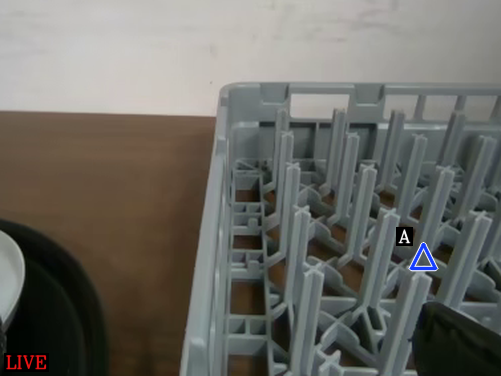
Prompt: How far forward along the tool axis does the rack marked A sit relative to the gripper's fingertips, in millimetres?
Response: 202 mm

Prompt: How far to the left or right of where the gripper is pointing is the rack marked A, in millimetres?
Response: right: 167 mm

